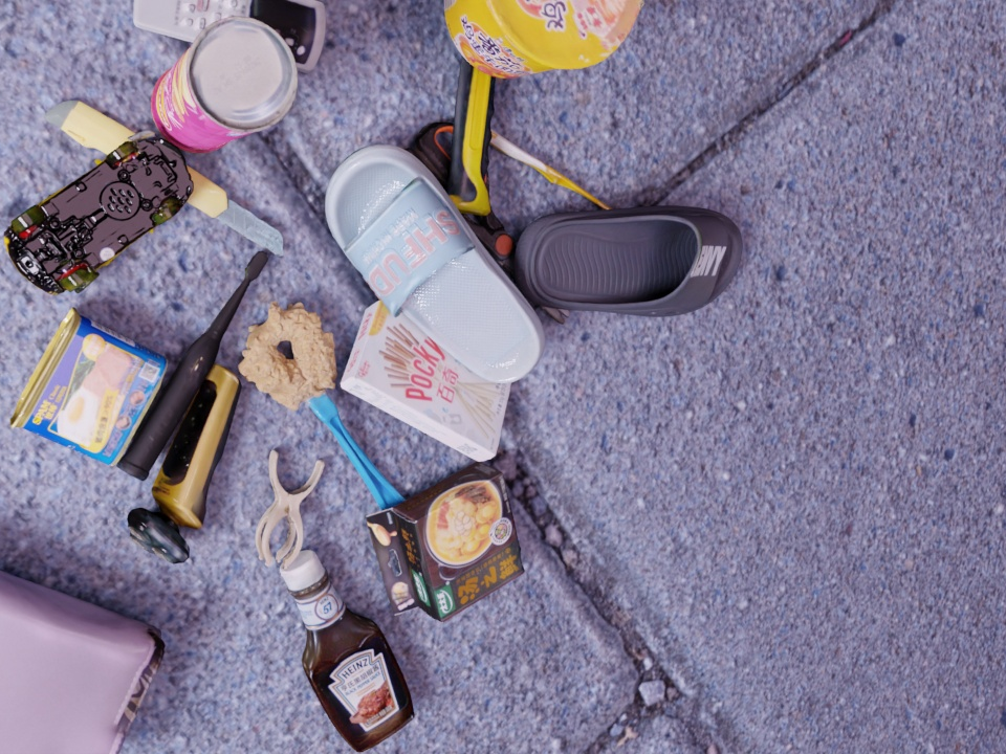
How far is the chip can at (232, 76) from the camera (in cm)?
68.3
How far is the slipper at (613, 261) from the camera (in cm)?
90.5
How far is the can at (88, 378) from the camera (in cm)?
75.9
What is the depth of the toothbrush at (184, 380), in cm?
78.9
